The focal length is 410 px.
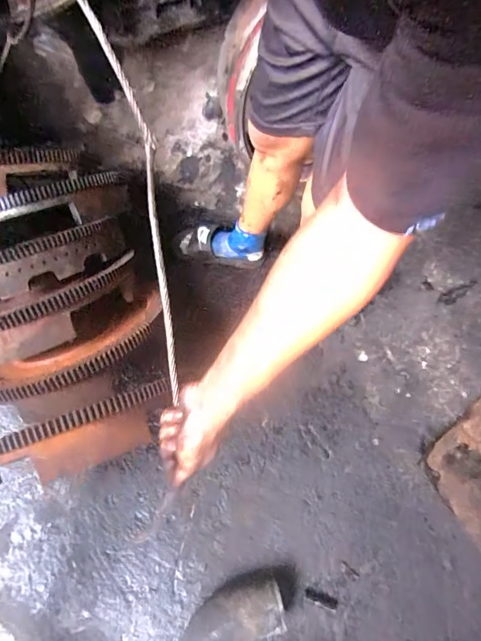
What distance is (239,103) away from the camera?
110.1cm

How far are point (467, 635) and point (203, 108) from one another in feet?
5.427

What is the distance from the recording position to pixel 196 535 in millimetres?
1025

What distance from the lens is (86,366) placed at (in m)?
0.741

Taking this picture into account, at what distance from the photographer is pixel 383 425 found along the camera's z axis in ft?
3.904

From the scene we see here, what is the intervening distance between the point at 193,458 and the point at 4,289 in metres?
0.603

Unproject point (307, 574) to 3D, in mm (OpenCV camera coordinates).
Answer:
(168, 646, 1036)

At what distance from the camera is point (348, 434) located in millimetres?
1169

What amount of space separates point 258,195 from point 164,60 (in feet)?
1.927

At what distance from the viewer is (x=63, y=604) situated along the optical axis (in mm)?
937

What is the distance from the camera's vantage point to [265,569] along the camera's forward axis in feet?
3.341

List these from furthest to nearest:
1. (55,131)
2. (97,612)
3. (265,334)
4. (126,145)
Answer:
(126,145) → (55,131) → (97,612) → (265,334)

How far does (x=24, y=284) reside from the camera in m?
0.819

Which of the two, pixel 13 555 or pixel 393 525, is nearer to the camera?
pixel 13 555

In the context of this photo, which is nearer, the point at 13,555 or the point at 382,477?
the point at 13,555

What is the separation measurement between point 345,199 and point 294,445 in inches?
35.12

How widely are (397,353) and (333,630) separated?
750 mm

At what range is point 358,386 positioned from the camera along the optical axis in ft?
4.003

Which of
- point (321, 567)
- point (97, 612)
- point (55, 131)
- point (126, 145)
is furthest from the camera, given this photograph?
point (126, 145)

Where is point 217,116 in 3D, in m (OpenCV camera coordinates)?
(-0.079, -0.645, 1.334)

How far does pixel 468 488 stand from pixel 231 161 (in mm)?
1185

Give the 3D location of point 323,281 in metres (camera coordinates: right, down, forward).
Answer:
(0.076, -0.036, 0.396)

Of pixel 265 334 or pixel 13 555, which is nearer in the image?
pixel 265 334
